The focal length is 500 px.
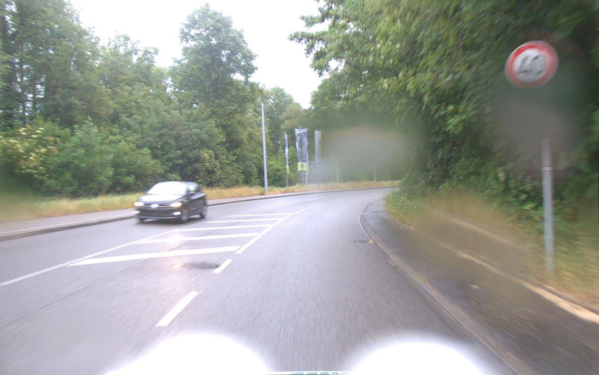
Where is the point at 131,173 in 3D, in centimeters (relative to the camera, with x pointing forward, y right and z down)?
(3425, -1174, -73)

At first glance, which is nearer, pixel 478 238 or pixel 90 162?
pixel 478 238

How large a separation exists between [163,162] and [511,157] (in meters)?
32.8

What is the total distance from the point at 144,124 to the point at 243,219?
82.6 ft

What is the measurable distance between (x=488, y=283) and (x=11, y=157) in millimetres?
28045

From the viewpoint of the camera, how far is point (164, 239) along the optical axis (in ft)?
42.4

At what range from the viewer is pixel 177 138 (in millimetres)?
41029

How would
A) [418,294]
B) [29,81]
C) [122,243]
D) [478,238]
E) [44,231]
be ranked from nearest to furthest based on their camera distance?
[418,294] → [478,238] → [122,243] → [44,231] → [29,81]

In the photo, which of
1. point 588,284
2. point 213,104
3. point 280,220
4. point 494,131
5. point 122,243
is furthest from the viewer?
point 213,104

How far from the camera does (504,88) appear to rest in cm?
970

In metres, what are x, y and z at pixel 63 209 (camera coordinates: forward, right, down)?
(21.20, -10.13, 1.00)

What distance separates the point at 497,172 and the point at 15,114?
32114mm

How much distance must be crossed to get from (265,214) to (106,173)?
12.7m

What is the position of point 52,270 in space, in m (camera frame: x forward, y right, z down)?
(8.31, -4.16, 1.35)

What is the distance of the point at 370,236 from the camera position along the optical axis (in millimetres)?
14927

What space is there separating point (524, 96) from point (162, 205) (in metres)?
13.3

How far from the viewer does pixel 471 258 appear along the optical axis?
9166 millimetres

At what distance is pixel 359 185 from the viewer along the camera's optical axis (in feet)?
255

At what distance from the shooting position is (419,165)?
900 inches

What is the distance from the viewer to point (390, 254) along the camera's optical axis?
416 inches

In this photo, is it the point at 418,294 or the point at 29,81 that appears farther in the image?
the point at 29,81

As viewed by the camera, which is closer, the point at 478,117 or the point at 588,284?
the point at 588,284

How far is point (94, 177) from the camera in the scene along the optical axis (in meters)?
30.7
